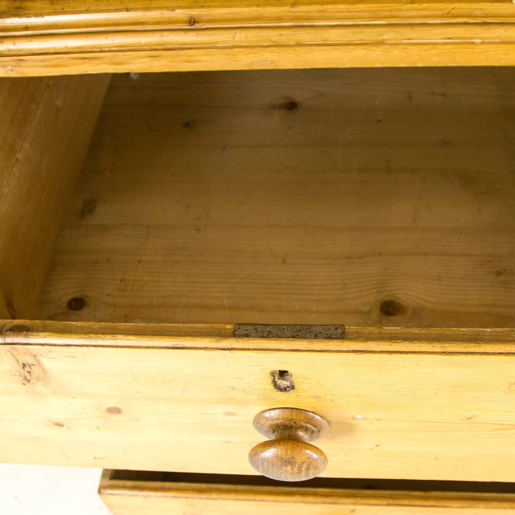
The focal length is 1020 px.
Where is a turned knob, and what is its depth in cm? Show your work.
Position in the image: (289, 444)
Endpoints: (286, 480), (291, 408)
Apparent size = √((291 - 286)² + (480 - 408)²) = 72 px
Physical size ≈ 4.8 cm
Distance = focal length × physical size / apparent size = 1020 × 4.8 / 72 = 68.0 cm
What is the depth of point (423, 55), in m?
0.694
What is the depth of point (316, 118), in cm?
91.1
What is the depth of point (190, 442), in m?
0.734
